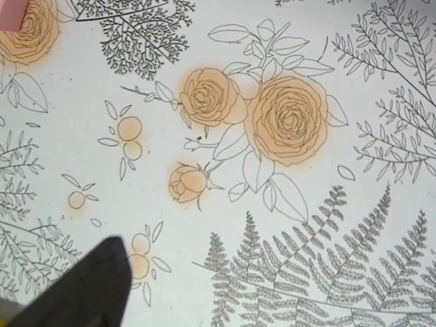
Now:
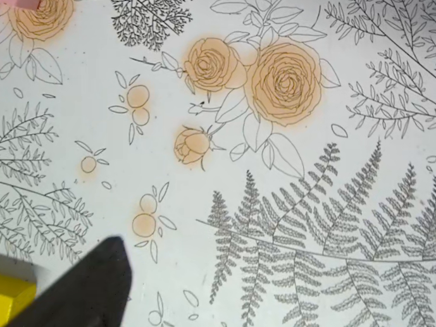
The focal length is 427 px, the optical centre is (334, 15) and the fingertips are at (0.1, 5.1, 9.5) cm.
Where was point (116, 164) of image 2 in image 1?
[106, 201]
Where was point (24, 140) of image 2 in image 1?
[7, 171]
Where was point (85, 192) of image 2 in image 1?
[73, 229]
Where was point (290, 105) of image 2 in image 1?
[293, 143]
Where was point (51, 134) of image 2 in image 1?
[36, 166]
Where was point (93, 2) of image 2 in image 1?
[80, 24]
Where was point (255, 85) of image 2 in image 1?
[257, 120]
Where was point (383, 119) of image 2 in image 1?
[393, 162]
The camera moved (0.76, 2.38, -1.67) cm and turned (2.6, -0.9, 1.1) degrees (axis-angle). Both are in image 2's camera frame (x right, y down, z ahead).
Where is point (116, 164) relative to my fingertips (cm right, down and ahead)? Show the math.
Match in image 1: (106, 201)
Lens distortion: small
Without the rotation = (106, 201) rotated by (-2.6, 0.9, -1.1) degrees = (114, 227)
Disparity in y = 227 - 164 = 63 px
Pixels from centre = 227 - 15 = 212 px
Depth = (focal length * move down - pixels from centre * move ahead) / disparity = (427 * 2.38 - 212 * (-1.67)) / 63 = (1016.26 - (-354.04)) / 63 = 1370.3 / 63 = 21.8 cm
Right of the camera: about -11.3 cm
Down from the camera: about 7.1 cm
From the fingertips = (right, down, depth) - fingertips = (-11.3, 7.1, 21.8) - (0.1, 5.1, 9.5) = (-11.4, 2.0, 12.3) cm
Would the fingertips close on that exact spot? no
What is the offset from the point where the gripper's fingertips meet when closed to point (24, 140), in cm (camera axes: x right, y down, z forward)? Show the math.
Match in image 1: (7, 171)
Lens distortion: small
Without the rotation = (7, 171) rotated by (-2.6, 0.9, -1.1) degrees = (15, 198)
Disparity in y = 198 - 140 = 58 px
Pixels from centre = 198 - 15 = 183 px
Depth = (focal length * move down - pixels from centre * move ahead) / disparity = (427 * 2.38 - 183 * (-1.67)) / 58 = (1016.26 - (-305.61)) / 58 = 1321.87 / 58 = 22.8 cm
Right of the camera: about -16.6 cm
Down from the camera: about 6.2 cm
From the fingertips = (right, down, depth) - fingertips = (-16.6, 6.2, 22.8) - (0.1, 5.1, 9.5) = (-16.7, 1.1, 13.3) cm
Would the fingertips close on that exact spot? no
